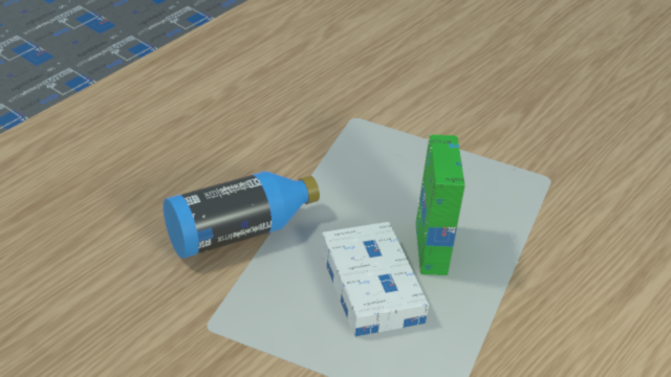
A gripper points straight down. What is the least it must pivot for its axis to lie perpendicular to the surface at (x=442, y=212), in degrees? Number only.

90

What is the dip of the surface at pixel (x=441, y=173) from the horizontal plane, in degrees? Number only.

0

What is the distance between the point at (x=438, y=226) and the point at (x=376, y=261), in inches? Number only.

2.9

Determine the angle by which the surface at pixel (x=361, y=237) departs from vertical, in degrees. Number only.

90

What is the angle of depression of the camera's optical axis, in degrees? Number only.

41

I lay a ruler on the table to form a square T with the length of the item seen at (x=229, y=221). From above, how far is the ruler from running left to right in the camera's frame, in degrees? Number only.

60

